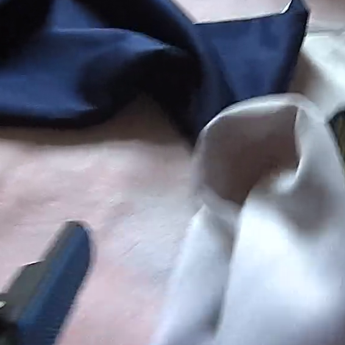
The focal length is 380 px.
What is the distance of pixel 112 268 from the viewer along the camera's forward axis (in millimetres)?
167

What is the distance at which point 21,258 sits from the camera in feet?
0.54

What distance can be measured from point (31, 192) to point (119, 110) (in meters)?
0.08

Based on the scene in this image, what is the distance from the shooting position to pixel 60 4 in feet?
1.04

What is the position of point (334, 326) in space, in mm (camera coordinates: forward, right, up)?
(80, 38, -39)

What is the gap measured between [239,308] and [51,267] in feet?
0.17

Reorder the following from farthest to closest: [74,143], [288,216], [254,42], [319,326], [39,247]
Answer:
[254,42] > [74,143] > [39,247] > [288,216] > [319,326]

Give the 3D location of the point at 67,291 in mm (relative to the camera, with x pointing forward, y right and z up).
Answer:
(91, -27, -31)

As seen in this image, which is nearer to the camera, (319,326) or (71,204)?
(319,326)

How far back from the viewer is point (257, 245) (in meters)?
0.10

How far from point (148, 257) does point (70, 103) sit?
0.11 m

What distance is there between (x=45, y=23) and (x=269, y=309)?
0.28 metres

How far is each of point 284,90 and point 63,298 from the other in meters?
0.21

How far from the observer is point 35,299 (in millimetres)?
78

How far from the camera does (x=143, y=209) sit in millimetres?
190

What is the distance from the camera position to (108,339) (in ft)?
0.47

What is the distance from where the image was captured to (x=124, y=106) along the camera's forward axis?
0.775 ft

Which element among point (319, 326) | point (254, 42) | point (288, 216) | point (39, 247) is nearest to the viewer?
point (319, 326)

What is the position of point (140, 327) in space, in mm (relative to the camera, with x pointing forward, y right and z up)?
(149, -14, -66)

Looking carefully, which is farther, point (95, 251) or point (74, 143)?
point (74, 143)

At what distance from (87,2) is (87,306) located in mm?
280

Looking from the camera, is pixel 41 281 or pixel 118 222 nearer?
pixel 41 281

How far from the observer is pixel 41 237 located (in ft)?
0.56
